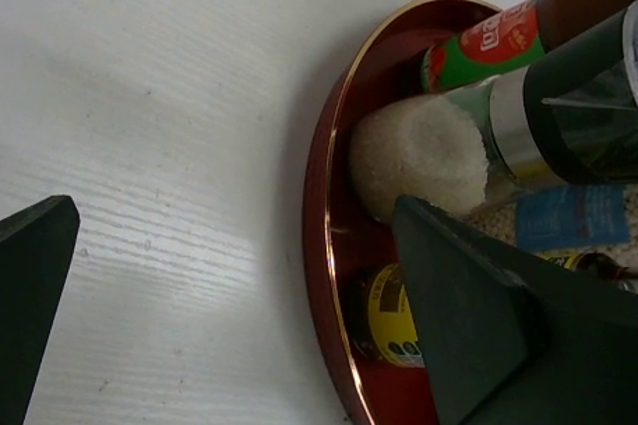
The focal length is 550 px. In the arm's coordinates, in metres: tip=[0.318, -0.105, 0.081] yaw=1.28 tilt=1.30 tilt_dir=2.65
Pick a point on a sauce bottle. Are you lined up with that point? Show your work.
Sauce bottle: at (513, 38)
Spot straight below the gripper: (133, 245)
Error right in the image: about 0.142 m
Error up in the image: about 0.096 m
Image right, in the arm's axes = (cos(yaw), sin(yaw)) = (cos(1.28), sin(1.28)) = (0.287, 0.958)
Image up, in the arm's axes = (-sin(yaw), cos(yaw)) = (-0.958, 0.287)
Move = error right * image right + error up * image up = 0.142 * (0.287, 0.958) + 0.096 * (-0.958, 0.287) = (-0.051, 0.164) m
New position = tip + move = (0.318, -0.105) + (-0.051, 0.164) = (0.267, 0.059) m
Length of the move = sqrt((-0.051)^2 + 0.164^2) = 0.172 m
Lined up (within 0.02 m)? 0.172 >= 0.02, so no
